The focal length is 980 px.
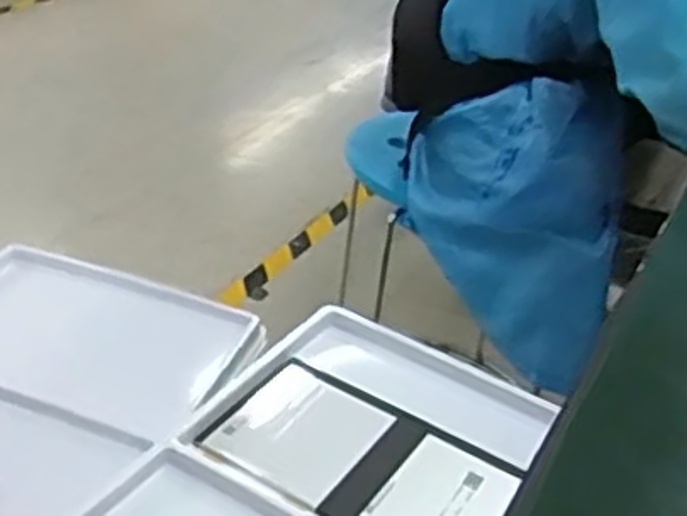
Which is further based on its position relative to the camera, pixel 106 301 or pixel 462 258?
pixel 462 258

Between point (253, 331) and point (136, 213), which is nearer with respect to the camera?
point (253, 331)

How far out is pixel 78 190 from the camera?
2.30 meters

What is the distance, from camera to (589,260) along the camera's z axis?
1022 mm

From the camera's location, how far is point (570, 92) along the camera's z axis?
999mm

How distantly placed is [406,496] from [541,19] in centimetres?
60.0

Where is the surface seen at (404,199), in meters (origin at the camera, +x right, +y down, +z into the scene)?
(0.074, -0.073, 1.195)

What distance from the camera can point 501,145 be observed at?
1.04 m

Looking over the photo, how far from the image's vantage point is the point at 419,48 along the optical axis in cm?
118.6

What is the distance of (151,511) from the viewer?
0.48 m

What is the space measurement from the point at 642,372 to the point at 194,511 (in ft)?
0.72

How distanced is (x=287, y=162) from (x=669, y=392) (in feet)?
6.71

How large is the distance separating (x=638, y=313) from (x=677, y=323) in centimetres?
1.8

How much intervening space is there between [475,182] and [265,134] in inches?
61.02

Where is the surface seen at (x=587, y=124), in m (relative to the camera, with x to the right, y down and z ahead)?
(0.253, -0.139, 1.009)

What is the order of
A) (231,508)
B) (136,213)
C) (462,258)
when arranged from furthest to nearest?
(136,213), (462,258), (231,508)

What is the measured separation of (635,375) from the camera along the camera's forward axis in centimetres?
43.8

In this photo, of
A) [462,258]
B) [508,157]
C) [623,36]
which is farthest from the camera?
[462,258]

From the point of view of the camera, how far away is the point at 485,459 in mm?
538

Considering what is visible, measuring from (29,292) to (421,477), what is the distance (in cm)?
41.6

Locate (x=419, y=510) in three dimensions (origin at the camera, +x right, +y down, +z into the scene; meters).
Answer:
(0.038, 0.123, 0.504)

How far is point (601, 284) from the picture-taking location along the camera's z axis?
1.04 meters

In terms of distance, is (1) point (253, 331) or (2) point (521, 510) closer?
(2) point (521, 510)
